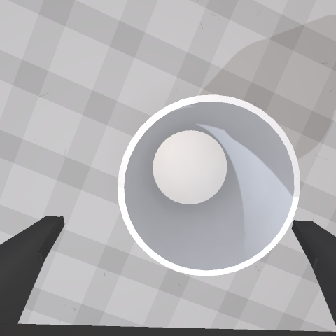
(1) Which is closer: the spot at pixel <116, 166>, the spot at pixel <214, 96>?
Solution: The spot at pixel <214, 96>.
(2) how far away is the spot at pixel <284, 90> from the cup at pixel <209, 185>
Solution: Roughly 9.0 centimeters.
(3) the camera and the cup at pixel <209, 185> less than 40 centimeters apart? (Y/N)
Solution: Y.
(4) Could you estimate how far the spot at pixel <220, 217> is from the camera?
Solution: Roughly 19.2 centimeters.
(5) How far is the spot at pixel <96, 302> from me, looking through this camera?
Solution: Roughly 23.4 centimeters.
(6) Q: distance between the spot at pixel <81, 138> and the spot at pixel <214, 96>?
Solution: Roughly 11.8 centimeters.
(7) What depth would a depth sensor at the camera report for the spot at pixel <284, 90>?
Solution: Roughly 22.0 centimeters.
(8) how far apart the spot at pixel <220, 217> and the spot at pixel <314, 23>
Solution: Roughly 15.8 centimeters.
